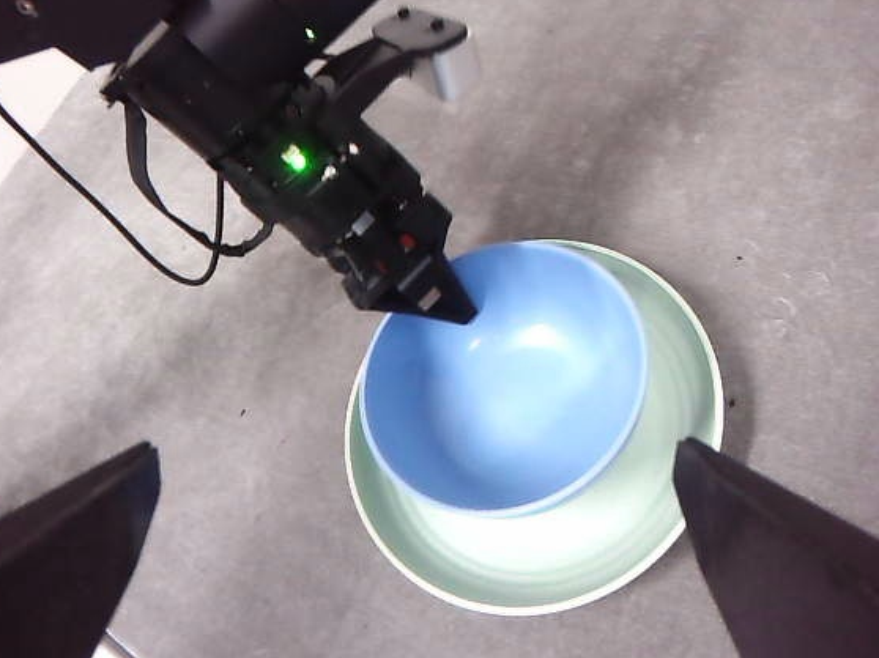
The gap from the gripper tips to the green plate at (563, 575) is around 24.9cm.
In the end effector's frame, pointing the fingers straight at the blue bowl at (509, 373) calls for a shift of 4.8cm right and 10.3cm down.
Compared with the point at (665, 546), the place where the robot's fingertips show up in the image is higher.
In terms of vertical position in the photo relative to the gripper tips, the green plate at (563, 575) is further down.
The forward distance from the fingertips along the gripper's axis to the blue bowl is 22.9cm.
